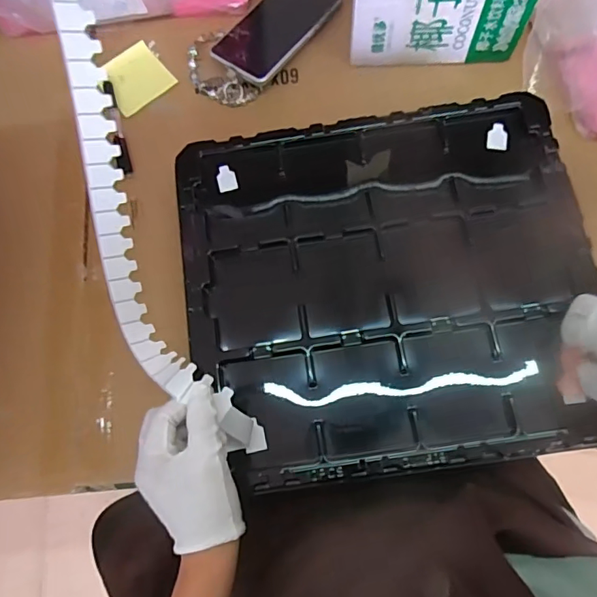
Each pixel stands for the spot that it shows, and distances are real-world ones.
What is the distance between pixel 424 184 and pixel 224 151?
201 millimetres

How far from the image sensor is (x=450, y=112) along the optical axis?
50.0 cm

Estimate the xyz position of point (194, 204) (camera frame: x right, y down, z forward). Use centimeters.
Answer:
(-10.3, -9.3, 49.1)

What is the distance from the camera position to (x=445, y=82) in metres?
0.593

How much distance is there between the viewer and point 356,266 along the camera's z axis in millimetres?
474

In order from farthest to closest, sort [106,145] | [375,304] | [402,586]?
[375,304], [106,145], [402,586]

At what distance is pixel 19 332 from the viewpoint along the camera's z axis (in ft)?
1.671

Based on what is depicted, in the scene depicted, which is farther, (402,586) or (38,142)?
(38,142)

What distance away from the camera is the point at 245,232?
0.481m

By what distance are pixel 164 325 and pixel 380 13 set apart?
381mm

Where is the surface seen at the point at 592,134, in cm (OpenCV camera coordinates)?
(31.4, -17.4, 53.3)

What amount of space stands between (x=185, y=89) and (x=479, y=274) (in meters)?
0.390

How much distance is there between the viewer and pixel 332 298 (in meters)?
0.469

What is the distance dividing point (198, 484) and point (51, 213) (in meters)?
0.356

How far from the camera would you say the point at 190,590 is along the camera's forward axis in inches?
14.47

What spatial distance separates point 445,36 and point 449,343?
0.334 meters

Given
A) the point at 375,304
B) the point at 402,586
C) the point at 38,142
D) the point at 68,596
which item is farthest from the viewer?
the point at 68,596

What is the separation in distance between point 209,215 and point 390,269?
182 millimetres

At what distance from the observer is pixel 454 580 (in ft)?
0.873

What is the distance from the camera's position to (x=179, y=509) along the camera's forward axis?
365 millimetres

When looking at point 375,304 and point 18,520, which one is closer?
point 375,304

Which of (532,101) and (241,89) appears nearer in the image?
(532,101)

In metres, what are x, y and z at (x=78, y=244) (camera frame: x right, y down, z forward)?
(-0.242, -0.059, 0.546)
